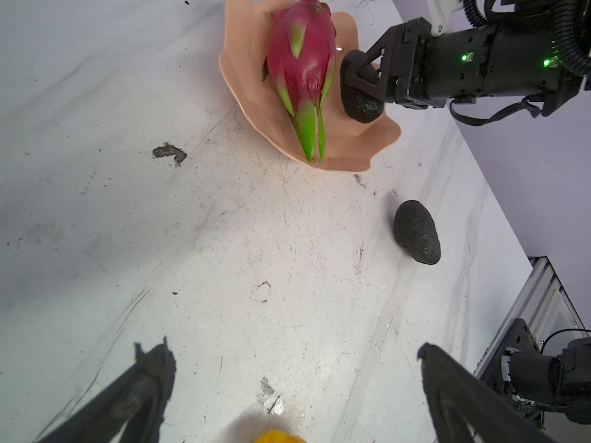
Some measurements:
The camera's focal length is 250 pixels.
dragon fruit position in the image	(303, 65)
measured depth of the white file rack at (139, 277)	no white file rack in this image
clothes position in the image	not in the image
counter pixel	(219, 248)
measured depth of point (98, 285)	21 centimetres
